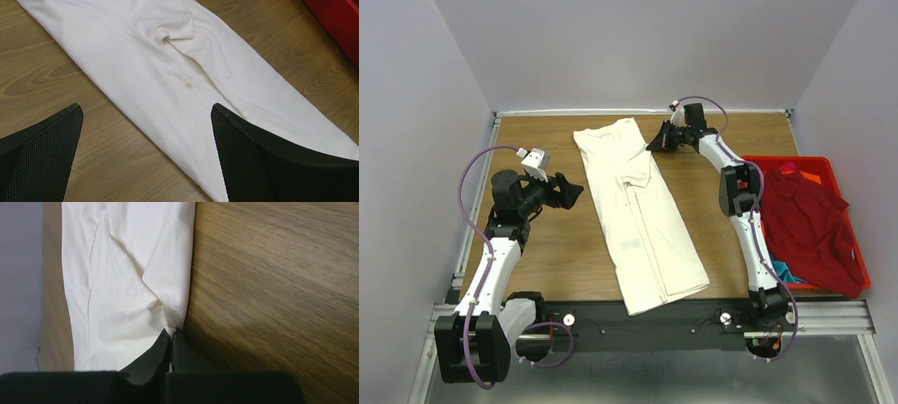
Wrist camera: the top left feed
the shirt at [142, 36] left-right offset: left by 1.4 centimeters
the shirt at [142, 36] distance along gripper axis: 20.6 centimeters
